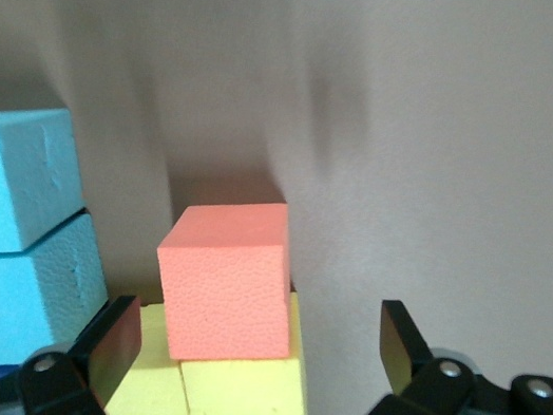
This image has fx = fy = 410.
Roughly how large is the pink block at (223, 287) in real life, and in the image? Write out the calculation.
Physical size ≈ 7.9 cm
Edge pixels: (221, 206), (226, 358)
Apparent size = √((226 - 221)² + (358 - 206)²) = 152 px
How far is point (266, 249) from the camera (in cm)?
17.7
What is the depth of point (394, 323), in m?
0.132
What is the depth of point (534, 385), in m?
0.096
